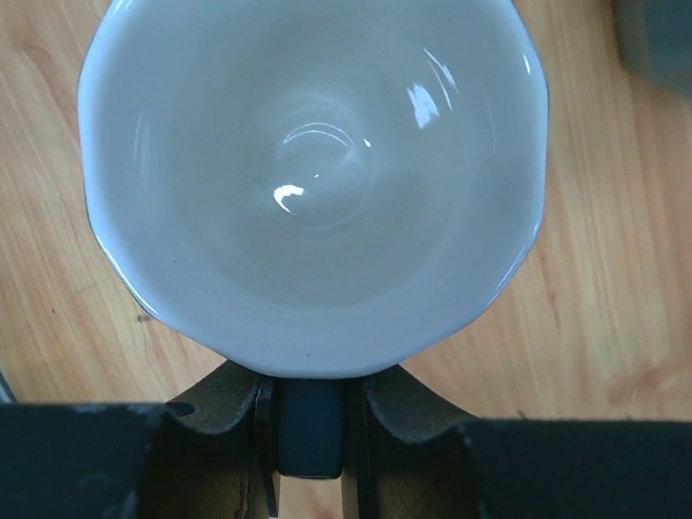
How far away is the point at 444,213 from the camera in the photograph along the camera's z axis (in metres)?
0.090

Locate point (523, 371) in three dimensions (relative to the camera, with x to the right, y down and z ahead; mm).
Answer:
(84, 53, 225)

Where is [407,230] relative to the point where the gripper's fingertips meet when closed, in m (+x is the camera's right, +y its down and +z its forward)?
(0.023, -0.025, -0.057)

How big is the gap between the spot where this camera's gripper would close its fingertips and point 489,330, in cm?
10.4

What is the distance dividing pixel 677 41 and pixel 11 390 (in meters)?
0.294

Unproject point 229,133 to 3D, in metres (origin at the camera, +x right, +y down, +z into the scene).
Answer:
(-0.023, -0.025, 0.091)

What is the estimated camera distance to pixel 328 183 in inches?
3.86

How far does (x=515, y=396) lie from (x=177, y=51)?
211 mm

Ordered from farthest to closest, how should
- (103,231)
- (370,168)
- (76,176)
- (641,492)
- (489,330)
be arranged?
(489,330) → (76,176) → (370,168) → (103,231) → (641,492)

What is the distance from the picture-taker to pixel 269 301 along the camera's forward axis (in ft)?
0.279

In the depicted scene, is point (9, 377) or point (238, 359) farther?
point (9, 377)

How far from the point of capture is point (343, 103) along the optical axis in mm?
97

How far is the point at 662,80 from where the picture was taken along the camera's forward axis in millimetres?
171

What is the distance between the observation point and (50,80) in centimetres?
17.3

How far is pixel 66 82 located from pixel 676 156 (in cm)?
25.1

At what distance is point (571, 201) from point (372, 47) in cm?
14.8

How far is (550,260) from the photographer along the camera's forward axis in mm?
212

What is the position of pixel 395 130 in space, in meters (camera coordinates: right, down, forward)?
(0.010, -0.026, 0.095)

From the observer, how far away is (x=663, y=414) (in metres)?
0.239

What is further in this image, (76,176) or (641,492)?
(76,176)

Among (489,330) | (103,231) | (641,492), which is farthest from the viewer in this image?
(489,330)

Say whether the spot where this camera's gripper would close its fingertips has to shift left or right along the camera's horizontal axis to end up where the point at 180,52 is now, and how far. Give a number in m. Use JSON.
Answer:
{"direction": "left", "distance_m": 0.019}

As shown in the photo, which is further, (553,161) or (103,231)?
(553,161)

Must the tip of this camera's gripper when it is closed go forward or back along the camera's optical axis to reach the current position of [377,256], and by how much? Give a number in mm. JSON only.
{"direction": "back", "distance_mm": 57}

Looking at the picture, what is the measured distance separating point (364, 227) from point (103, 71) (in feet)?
0.177

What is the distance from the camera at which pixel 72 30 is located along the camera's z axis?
0.170 meters
